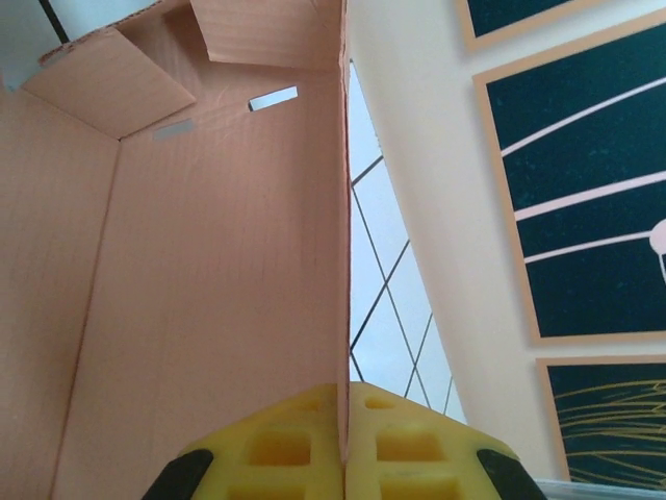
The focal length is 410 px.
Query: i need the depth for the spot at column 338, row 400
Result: Looks like 77 millimetres.
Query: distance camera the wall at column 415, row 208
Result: Around 482 millimetres.
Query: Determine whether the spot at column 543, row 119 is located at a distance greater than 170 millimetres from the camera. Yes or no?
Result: yes
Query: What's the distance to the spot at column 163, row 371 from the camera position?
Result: The spot at column 163, row 371 sits about 137 millimetres away.
